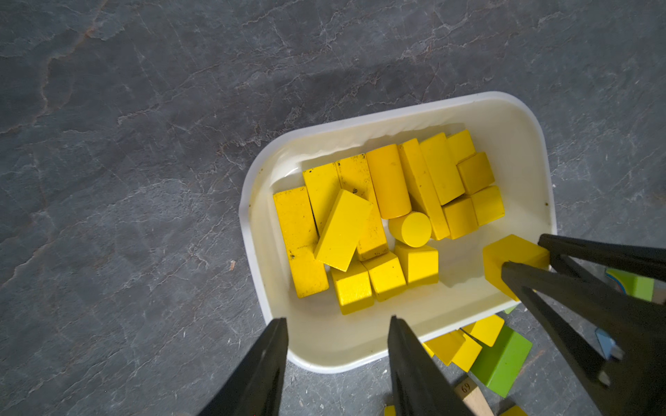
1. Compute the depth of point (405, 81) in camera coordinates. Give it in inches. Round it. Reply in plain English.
Relative to the camera, point (405, 81) sits at a depth of 9 inches.
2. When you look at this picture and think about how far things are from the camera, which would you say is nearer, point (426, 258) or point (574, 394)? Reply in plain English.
Point (426, 258) and point (574, 394) differ in depth, and the closer of them is point (426, 258).
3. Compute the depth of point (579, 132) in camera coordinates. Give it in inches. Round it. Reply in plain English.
The distance from the camera to point (579, 132) is 11 inches.
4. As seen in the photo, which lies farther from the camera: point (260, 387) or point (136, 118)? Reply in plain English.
Depth comparison of point (260, 387) and point (136, 118): the farther is point (136, 118).
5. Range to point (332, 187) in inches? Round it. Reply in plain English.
From the lens, point (332, 187) is about 8 inches away.
